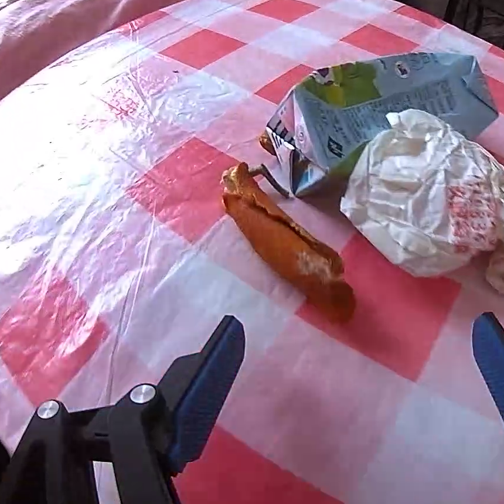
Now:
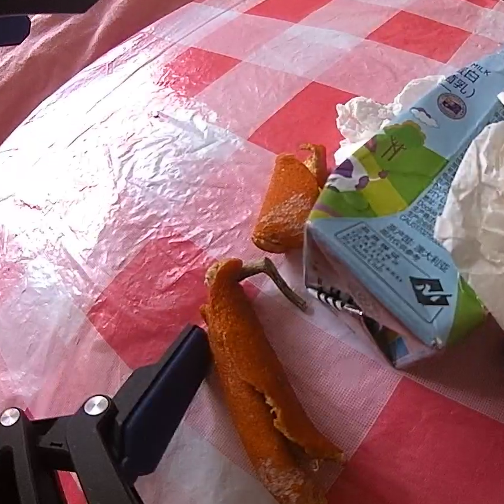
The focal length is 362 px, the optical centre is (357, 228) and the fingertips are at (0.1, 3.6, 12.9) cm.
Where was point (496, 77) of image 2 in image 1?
[441, 67]
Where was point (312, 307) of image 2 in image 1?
[291, 196]
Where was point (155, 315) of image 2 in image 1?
[185, 188]
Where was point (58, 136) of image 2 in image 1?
[89, 77]
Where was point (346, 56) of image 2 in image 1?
[326, 50]
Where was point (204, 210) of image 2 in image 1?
[223, 131]
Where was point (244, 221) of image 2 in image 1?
[253, 139]
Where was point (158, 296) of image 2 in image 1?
[188, 177]
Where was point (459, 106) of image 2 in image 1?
[406, 71]
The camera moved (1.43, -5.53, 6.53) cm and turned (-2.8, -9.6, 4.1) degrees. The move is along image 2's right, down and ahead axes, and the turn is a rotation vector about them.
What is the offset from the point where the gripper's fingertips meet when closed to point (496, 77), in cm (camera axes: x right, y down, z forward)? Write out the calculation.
Same point in image 1: (441, 67)
Lens distortion: too large to triangulate
Depth by eye: about 11.7 cm
Right of the camera: about 5.1 cm
Down from the camera: about -5.5 cm
Offset = (right, down, depth) - fingertips = (5.1, -5.5, 11.7) - (0.1, 3.6, 12.9) = (5.0, -9.1, -1.2) cm
Between the fingers? no
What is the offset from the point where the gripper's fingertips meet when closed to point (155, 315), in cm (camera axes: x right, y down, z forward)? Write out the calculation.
Same point in image 1: (185, 188)
Lens distortion: too large to triangulate
Depth by eye: about 11.5 cm
Right of the camera: about -7.4 cm
Down from the camera: about 3.2 cm
Offset = (right, down, depth) - fingertips = (-7.4, 3.2, 11.5) - (0.1, 3.6, 12.9) = (-7.5, -0.4, -1.4) cm
Between the fingers? no
